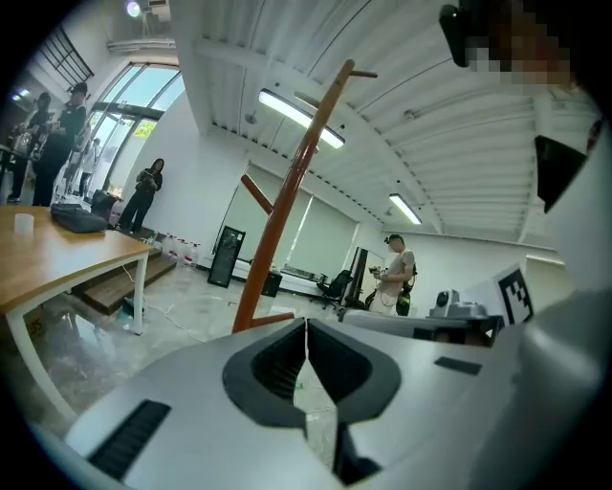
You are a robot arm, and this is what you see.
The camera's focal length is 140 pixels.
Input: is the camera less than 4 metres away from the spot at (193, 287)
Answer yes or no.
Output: yes
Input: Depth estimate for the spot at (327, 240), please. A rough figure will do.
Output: about 3.8 metres
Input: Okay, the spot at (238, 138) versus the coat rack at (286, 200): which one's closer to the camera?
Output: the coat rack at (286, 200)
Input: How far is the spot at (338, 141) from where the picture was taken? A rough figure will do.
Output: about 1.6 metres
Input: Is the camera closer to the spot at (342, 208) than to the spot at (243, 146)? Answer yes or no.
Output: no
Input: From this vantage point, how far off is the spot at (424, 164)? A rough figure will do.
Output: about 1.6 metres
